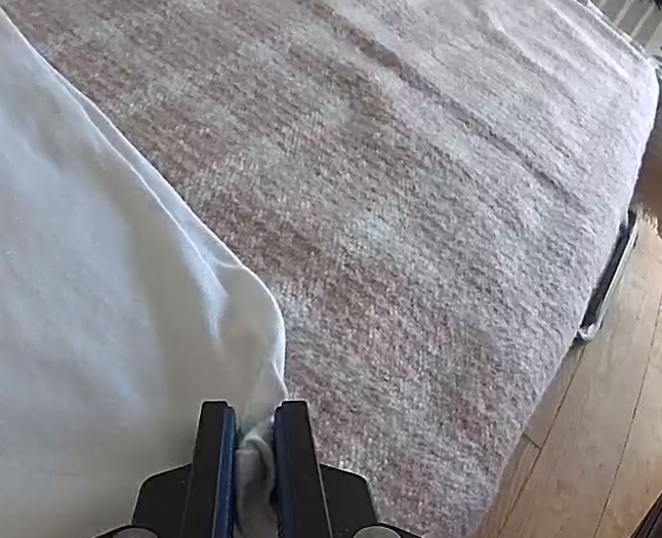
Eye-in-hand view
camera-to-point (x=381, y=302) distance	17.4 centimeters.
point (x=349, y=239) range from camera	18.2 centimeters.
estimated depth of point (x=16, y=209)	14.2 centimeters.
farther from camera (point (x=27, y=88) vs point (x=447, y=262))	Point (x=447, y=262).
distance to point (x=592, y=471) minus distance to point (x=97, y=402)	56.2 centimeters.
